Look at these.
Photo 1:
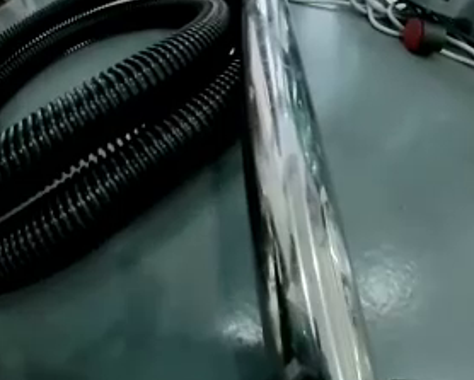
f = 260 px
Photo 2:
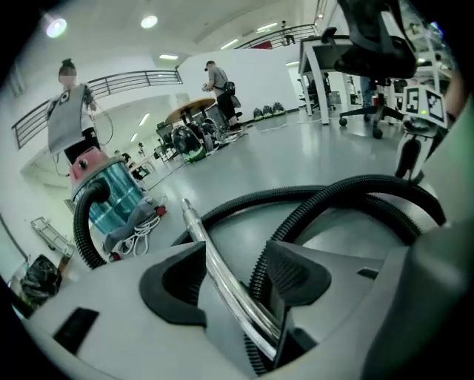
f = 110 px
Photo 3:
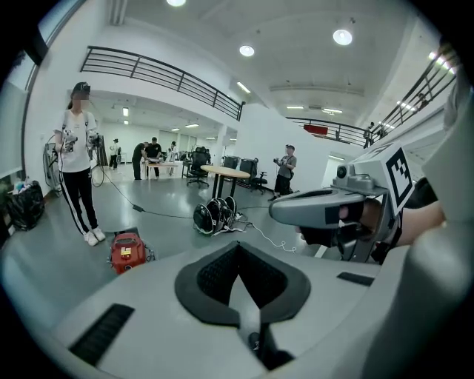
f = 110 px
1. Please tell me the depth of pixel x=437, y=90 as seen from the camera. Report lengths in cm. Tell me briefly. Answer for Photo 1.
The depth is 26 cm.
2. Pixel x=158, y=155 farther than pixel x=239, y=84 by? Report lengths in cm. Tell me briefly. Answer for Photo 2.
Pixel x=158, y=155 is farther by 57 cm.
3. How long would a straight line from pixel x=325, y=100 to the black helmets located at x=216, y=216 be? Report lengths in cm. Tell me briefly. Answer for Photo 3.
Somewhere around 879 cm.
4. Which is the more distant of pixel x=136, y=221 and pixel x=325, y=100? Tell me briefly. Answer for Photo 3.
Pixel x=325, y=100 lies farther out.
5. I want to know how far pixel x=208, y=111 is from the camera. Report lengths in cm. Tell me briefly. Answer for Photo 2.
It's 352 cm away.
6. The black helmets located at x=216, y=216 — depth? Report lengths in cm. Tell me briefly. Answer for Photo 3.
Maybe 147 cm.
